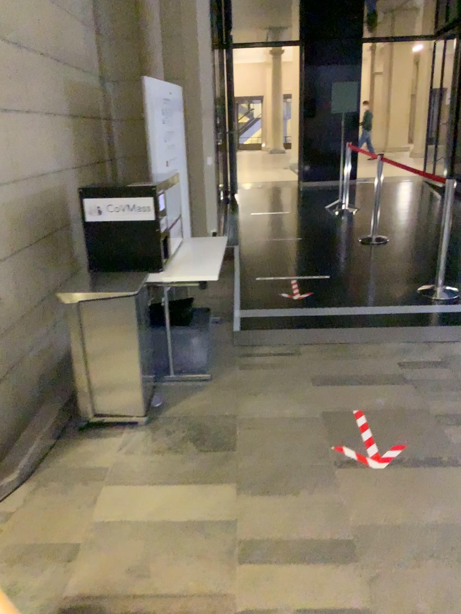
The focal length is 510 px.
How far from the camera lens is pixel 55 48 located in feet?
11.9

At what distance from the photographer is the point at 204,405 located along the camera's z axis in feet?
9.71

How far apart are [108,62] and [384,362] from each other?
11.7 ft

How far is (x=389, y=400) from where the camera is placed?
9.61 ft

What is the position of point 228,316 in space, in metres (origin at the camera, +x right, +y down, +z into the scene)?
(-0.01, 0.14, 4.27)

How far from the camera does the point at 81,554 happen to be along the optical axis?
1.92 metres

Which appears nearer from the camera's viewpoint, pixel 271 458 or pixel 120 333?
pixel 271 458

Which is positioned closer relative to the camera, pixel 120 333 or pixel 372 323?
pixel 120 333

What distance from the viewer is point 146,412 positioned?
286 centimetres

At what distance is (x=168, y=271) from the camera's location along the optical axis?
121 inches

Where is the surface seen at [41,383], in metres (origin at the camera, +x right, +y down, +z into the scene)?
(-1.19, 0.53, 3.24)

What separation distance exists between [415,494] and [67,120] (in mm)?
3418

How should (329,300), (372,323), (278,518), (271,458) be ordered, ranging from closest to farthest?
1. (278,518)
2. (271,458)
3. (372,323)
4. (329,300)

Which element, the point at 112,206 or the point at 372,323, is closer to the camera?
the point at 112,206

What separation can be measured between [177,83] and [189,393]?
3.28 metres

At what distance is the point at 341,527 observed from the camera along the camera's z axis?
6.59 feet

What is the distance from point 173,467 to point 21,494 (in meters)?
0.67

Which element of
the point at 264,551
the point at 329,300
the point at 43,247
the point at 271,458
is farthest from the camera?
the point at 329,300

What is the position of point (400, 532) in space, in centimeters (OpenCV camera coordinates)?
(66, 90, 198)

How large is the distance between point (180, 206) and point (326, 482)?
314cm

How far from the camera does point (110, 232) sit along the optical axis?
3055 mm

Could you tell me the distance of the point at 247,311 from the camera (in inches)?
167

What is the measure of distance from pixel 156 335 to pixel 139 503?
1329mm
